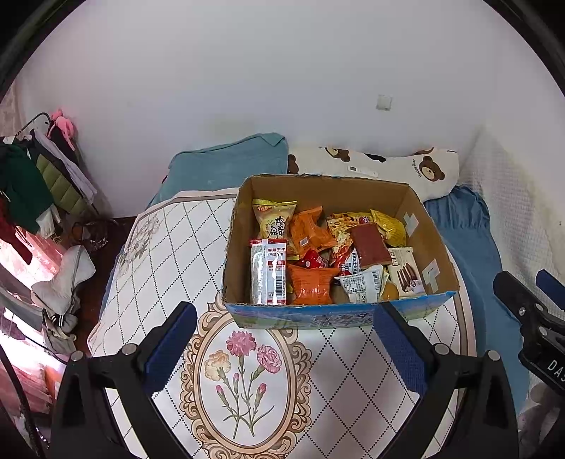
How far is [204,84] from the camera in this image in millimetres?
836

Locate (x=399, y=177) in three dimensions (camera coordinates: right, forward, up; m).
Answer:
(0.576, 0.947, 0.302)

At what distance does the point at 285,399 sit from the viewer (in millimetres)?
253

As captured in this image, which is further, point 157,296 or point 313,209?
point 313,209

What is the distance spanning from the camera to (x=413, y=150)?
101.4 cm

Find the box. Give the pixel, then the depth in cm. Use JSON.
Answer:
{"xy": [244, 226], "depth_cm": 35.4}

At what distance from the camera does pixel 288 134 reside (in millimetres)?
1059

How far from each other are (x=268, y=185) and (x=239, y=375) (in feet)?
1.073

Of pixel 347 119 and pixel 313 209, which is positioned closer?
pixel 313 209

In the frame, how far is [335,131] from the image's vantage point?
1.019 metres

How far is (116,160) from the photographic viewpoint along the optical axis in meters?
1.137

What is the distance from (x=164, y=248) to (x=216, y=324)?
8.00 inches

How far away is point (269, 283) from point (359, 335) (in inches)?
6.38

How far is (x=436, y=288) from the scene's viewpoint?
0.281 meters

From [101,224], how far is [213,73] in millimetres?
1615

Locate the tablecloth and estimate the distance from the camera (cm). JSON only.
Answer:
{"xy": [148, 254], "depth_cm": 40.3}

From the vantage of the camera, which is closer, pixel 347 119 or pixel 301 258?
pixel 301 258

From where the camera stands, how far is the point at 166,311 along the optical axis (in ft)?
1.083

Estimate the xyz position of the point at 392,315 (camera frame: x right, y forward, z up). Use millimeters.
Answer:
(52, 90, -37)
